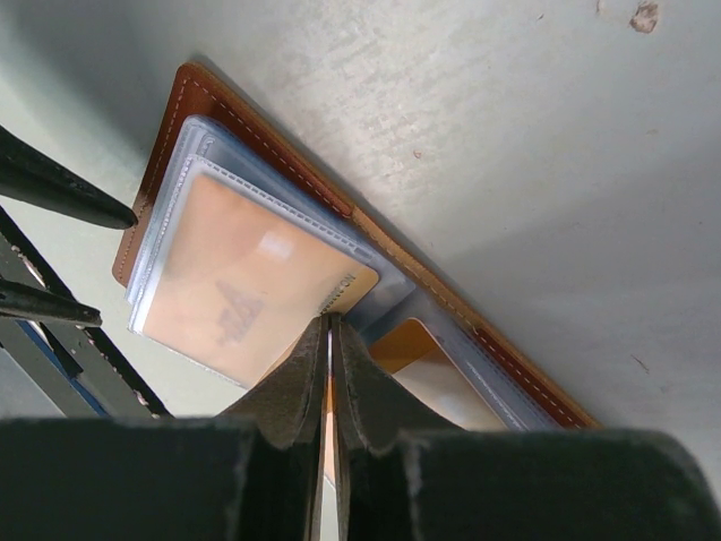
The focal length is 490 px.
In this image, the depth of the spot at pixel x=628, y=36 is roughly 82 mm.
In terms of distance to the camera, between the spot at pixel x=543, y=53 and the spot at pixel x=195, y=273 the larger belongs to the spot at pixel x=195, y=273.
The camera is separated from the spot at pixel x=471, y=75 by 96 mm.
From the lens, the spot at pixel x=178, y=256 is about 142 mm away.
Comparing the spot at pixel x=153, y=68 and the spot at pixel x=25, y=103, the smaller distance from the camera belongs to the spot at pixel x=153, y=68.
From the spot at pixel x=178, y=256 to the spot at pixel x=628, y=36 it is 120 mm.
